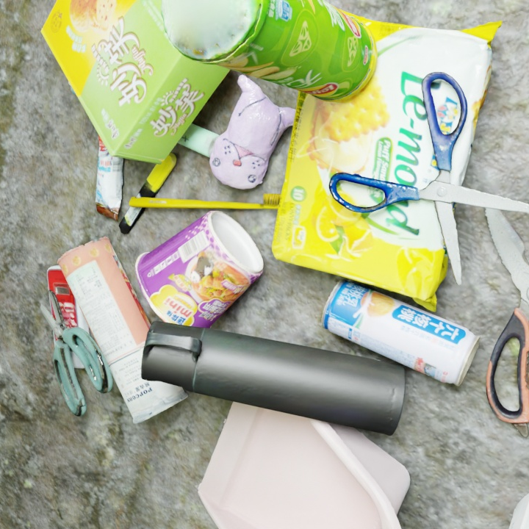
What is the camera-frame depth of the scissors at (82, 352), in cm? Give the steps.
Edges: (50, 292), (100, 392)
Physical span across the line of sight ≈ 14.0 cm
Apparent span = √((100 - 50)² + (392 - 292)²) = 112 px
Focal length ≈ 670 px
Depth = focal length · physical span / apparent span = 670 · 14.0 / 112 = 83.8 cm
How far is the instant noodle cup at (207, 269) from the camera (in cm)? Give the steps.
Edges: (150, 307), (253, 241)
Physical span across the line of sight ≈ 12.9 cm
Apparent span = √((253 - 150)² + (307 - 241)²) = 122 px
Depth = focal length · physical span / apparent span = 670 · 12.9 / 122 = 70.8 cm
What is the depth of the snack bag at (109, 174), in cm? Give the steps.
Edges: (100, 138), (115, 220)
Physical span across the line of sight ≈ 9.9 cm
Apparent span = √((115 - 100)² + (220 - 138)²) = 83 px
Depth = focal length · physical span / apparent span = 670 · 9.9 / 83 = 79.9 cm
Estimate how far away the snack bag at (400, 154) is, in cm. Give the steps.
Edges: (498, 20), (434, 312)
Physical span across the line of sight ≈ 26.6 cm
Apparent span = √((498 - 434)² + (312 - 20)²) = 299 px
Depth = focal length · physical span / apparent span = 670 · 26.6 / 299 = 59.6 cm
